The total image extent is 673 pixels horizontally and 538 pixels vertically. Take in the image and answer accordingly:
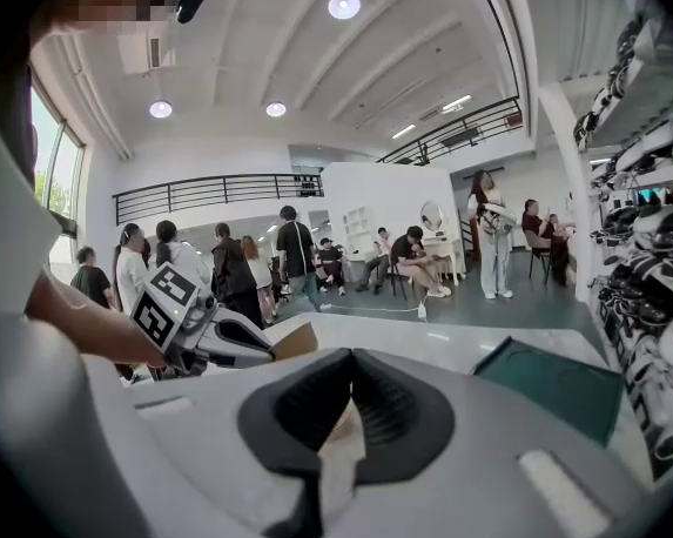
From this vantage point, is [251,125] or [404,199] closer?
[404,199]

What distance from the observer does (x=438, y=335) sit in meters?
0.490

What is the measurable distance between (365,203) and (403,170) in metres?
1.323

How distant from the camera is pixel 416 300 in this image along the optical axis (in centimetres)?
265.0

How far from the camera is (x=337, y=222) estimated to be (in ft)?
18.130

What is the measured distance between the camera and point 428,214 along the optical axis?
10.590 feet

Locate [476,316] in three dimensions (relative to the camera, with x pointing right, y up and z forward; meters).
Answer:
(1.646, -0.588, 1.716)

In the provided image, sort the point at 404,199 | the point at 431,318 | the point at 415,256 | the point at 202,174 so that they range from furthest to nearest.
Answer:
the point at 202,174 → the point at 404,199 → the point at 415,256 → the point at 431,318

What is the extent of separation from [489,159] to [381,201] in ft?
9.495

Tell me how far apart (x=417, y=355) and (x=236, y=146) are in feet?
22.192

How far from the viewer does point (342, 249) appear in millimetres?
5534

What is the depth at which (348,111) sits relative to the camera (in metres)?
5.537

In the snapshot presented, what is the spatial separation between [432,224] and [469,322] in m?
2.192

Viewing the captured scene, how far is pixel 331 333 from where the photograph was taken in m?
0.695

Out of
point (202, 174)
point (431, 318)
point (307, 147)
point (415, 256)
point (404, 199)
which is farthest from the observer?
point (307, 147)

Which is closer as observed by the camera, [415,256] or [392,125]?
[415,256]

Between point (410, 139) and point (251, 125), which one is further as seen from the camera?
point (410, 139)

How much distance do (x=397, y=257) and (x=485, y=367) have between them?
2591 millimetres

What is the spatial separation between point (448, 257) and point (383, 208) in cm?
191.0

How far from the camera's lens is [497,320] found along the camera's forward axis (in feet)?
4.891

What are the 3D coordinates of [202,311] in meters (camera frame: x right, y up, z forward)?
(-0.183, -0.059, 0.210)

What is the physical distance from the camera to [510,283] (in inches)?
83.26

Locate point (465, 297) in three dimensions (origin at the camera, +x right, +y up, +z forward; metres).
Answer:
(1.895, -0.447, 2.221)
